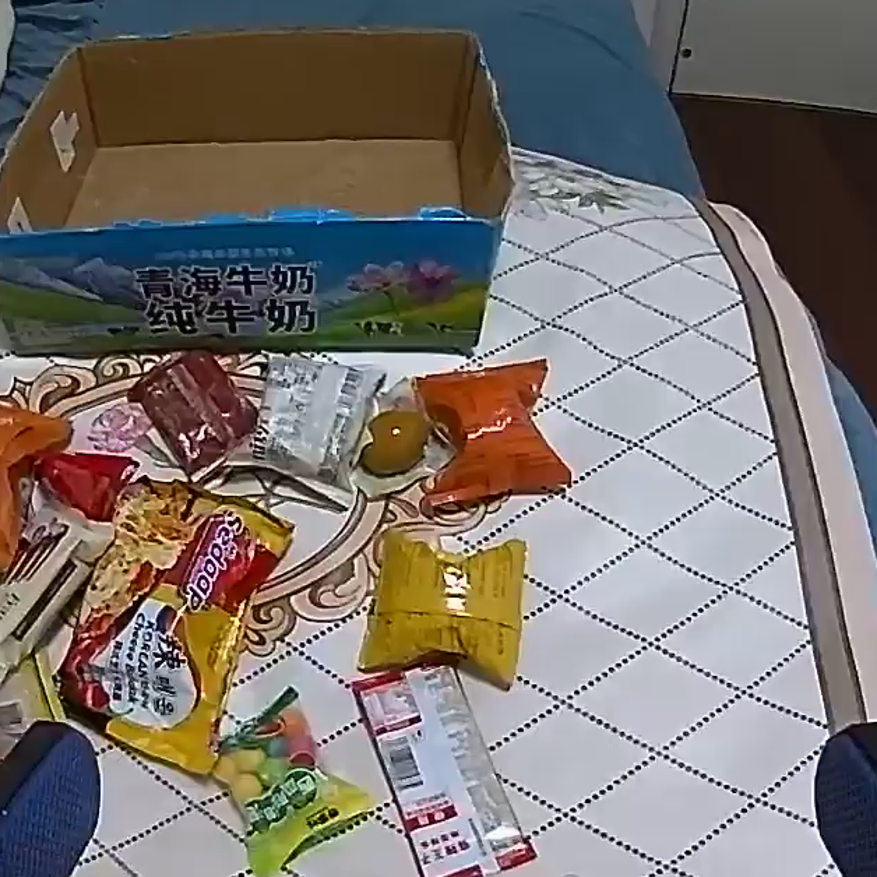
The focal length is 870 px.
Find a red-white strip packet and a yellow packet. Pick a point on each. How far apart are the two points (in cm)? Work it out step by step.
Red-white strip packet: at (443, 771), depth: about 43.6 cm
Yellow packet: at (443, 610), depth: about 47.1 cm
Offset in the image plane: about 8.1 cm
Depth offset = 47.1 - 43.6 = 3.5 cm
Total distance = sqrt(offset in the image plane^2 + depth offset^2) = sqrt(8.1^2 + 3.5^2) = 8.8 cm
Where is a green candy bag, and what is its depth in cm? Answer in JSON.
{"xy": [289, 785], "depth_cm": 42.0}
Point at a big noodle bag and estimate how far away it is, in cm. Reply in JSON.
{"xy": [171, 617], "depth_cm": 44.7}
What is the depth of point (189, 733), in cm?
44.0
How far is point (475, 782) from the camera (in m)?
0.430
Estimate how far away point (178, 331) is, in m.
0.525
